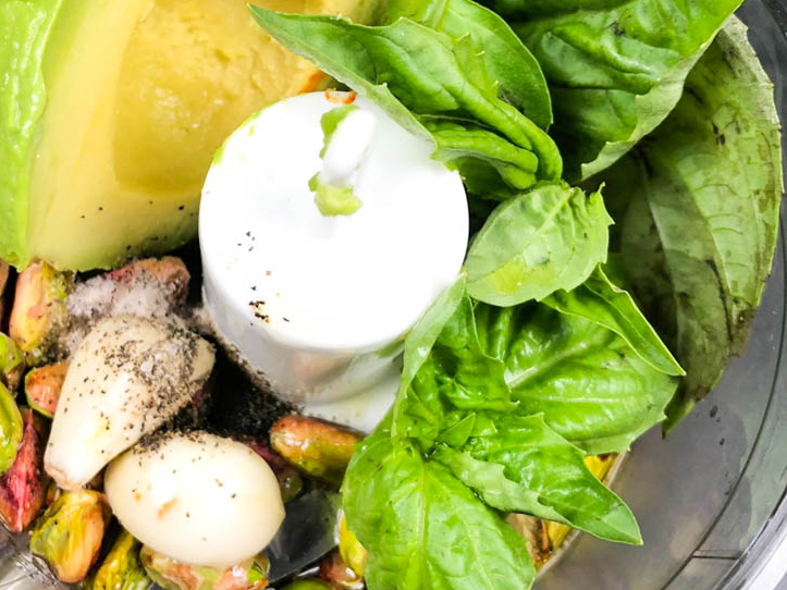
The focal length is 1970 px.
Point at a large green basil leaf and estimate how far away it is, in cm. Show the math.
Location: (428, 90)
Endpoints: (250, 8), (558, 172)
Size in the image = √((558 − 250)² + (172 − 8)²) = 349 px
Actual size ≈ 5.6 cm
Depth = focal length × actual size ÷ size in the image = 1970 × 5.6 ÷ 349 = 31.6 cm
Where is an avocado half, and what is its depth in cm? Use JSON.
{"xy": [159, 25], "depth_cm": 33.8}
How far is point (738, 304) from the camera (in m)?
0.337
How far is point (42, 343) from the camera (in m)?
0.362
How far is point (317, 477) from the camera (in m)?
0.358
